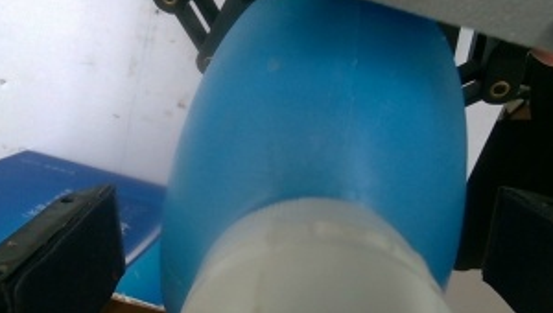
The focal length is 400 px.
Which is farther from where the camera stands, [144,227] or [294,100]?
[144,227]

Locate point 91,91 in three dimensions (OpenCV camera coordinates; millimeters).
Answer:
(-160, -56, 339)

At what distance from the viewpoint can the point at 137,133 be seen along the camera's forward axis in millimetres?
348

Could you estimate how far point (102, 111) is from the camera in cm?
34.4

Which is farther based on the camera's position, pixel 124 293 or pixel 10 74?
pixel 10 74

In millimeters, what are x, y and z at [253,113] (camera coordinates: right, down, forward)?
(-5, -9, 88)

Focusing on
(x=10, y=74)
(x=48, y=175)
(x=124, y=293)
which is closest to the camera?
(x=124, y=293)

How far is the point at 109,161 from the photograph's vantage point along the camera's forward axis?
0.355m

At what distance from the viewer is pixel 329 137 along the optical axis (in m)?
0.085

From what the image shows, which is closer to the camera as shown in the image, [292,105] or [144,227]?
[292,105]

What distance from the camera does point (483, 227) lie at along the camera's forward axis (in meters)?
0.465

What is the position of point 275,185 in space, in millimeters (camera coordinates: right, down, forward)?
(0, 6, 83)

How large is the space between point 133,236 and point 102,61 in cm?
16.0

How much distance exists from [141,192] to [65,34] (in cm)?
14.6

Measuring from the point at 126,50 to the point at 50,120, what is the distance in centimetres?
9.5

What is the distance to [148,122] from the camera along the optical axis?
0.346 metres

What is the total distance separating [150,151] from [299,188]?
0.295 m

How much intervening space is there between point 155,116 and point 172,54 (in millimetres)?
55

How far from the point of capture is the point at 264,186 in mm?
83

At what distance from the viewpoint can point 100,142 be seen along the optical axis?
0.351 meters

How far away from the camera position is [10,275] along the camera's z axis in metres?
0.058

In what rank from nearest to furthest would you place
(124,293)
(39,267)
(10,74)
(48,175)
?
(39,267) < (124,293) < (48,175) < (10,74)

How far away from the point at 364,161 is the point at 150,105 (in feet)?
0.954
